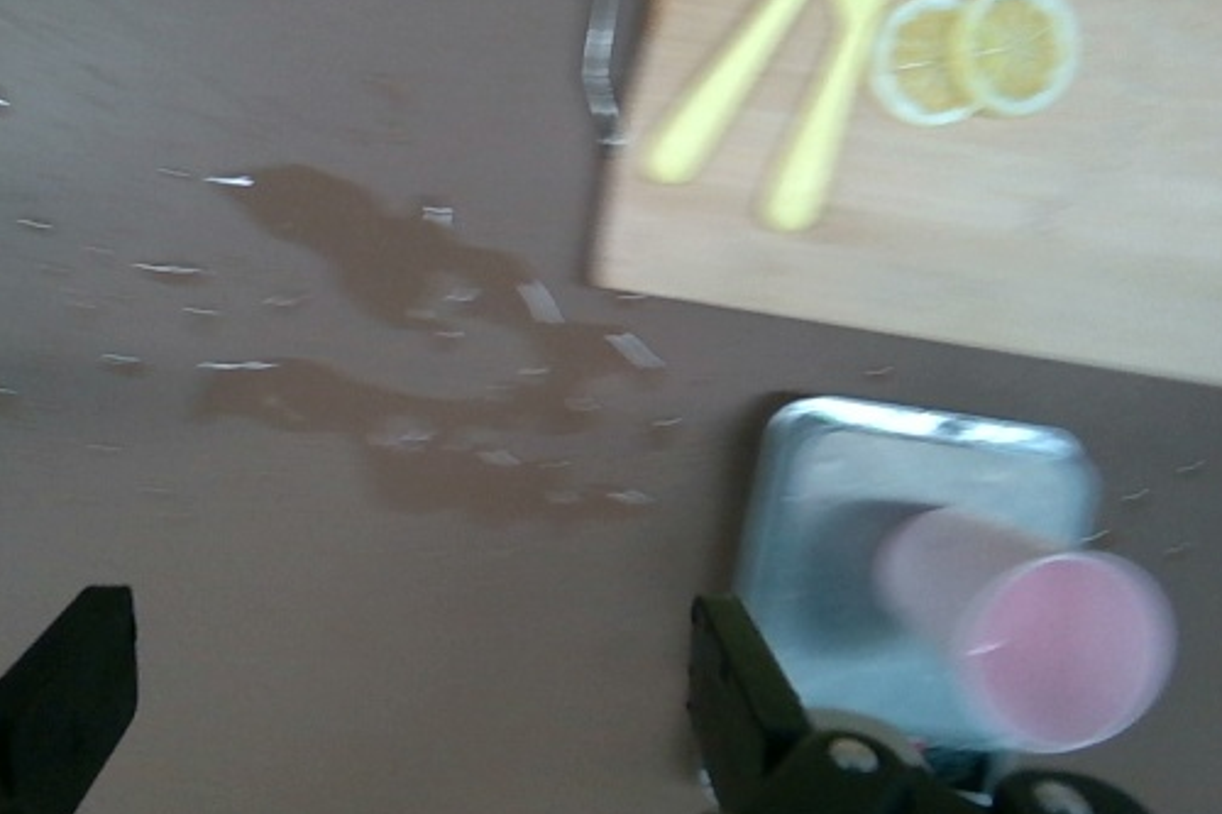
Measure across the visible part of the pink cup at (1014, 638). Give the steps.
Actual span ≈ 6.9 cm
Edge pixels: (989, 723), (1044, 543)
Span in pixels = √((1044 - 989)² + (723 - 543)²) = 188 px
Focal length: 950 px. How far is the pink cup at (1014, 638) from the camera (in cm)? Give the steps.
Distance = focal length × actual span / span in pixels = 950 × 6.9 / 188 = 34.9 cm
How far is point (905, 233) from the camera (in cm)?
42.9
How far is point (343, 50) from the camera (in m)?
0.424
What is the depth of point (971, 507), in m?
0.421
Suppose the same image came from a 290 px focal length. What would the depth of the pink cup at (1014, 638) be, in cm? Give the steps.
Distance = focal length × actual span / span in pixels = 290 × 6.9 / 188 = 10.6 cm
